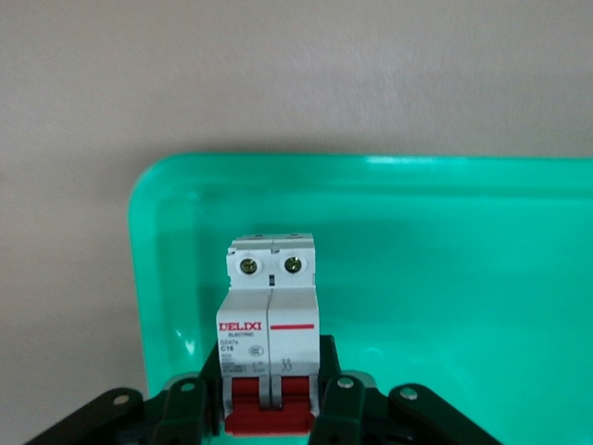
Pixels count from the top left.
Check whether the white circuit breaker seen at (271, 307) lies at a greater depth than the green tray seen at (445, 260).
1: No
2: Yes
1

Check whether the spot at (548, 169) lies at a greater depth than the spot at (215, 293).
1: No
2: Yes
1

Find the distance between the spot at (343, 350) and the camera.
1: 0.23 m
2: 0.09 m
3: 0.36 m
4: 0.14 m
1

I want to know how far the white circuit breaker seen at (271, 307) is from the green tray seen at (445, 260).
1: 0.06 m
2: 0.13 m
2

